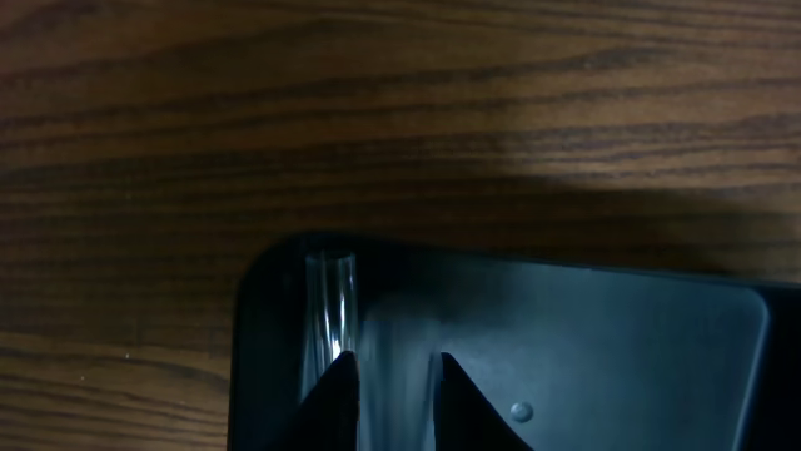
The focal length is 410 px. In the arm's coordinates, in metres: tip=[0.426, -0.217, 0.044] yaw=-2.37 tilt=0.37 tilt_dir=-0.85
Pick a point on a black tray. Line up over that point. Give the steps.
Black tray: at (626, 365)
Going straight down, the gripper lands at: (393, 315)
Offset right in the image ≈ 0.084 m
Offset up in the image ≈ -0.017 m
Image right, in the arm's axes = (cos(yaw), sin(yaw)) = (cos(-2.37), sin(-2.37)) = (-0.717, -0.697)
Image up, in the arm's axes = (-sin(yaw), cos(yaw)) = (0.697, -0.717)
Move = offset right × image right + offset up × image up = 0.084 × (-0.717, -0.697) + (-0.017) × (0.697, -0.717) = (-0.072, -0.046) m
Target = tip + move = (0.426, -0.217) + (-0.072, -0.046) = (0.354, -0.263) m
Distance to move = √((-0.072)² + (-0.046)²) = 0.085 m
Lined up before moving (within 0.02 m)? 0.085 ≥ 0.02, so no
